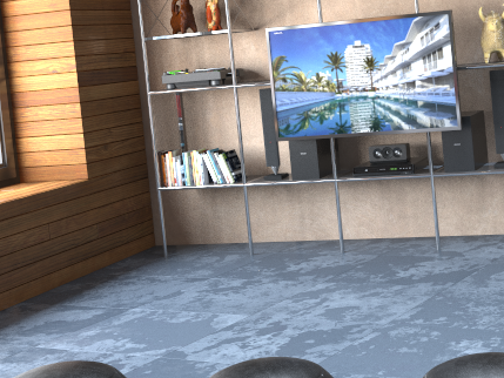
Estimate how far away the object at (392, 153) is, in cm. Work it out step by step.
Endpoints: (368, 156), (410, 152)
Real span: about 23.7 cm
Apparent span = sqrt((410 - 368)^2 + (156 - 152)^2) = 42 px
Focal length: about 1040 px
Depth = focal length * real span / apparent span = 1040 * 23.7 / 42 = 586.9 cm
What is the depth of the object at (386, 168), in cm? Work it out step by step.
Endpoints: (353, 170), (427, 166)
Real span: about 42.5 cm
Apparent span = sqrt((427 - 353)^2 + (170 - 166)^2) = 74 px
Depth = focal length * real span / apparent span = 1040 * 42.5 / 74 = 597.3 cm
